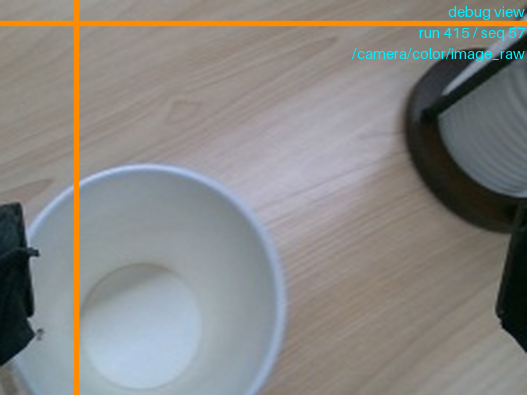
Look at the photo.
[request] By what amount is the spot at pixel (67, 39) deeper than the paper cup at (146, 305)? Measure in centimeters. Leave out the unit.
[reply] 3.6
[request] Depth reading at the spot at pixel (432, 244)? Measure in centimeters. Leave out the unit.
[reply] 26.1
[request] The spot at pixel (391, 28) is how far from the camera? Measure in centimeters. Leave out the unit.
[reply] 30.4
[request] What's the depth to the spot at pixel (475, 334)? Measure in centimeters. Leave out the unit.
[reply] 24.9
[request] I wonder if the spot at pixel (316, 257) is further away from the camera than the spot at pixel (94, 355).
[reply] Yes.
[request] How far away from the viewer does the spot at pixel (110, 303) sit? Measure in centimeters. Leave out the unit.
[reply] 21.0
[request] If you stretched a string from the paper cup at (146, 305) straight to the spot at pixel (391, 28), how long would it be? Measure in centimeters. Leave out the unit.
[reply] 21.5
